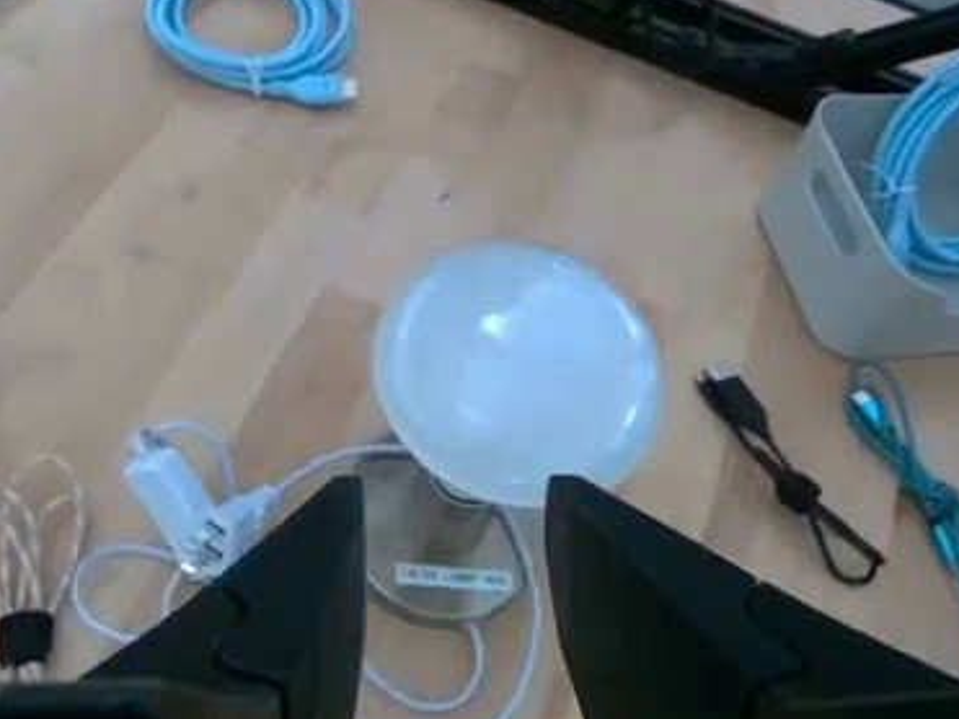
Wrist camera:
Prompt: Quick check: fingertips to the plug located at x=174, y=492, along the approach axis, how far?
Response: About 21.4 centimetres.

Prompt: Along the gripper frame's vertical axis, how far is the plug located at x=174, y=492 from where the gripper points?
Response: Down: 11.8 centimetres.

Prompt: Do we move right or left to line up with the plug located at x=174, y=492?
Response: Left!

